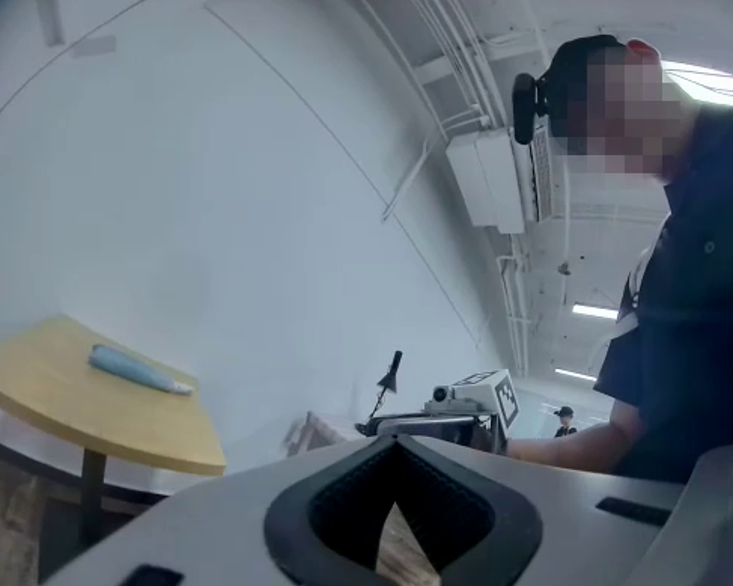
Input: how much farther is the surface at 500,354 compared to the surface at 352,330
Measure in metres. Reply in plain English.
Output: 2.56 m.
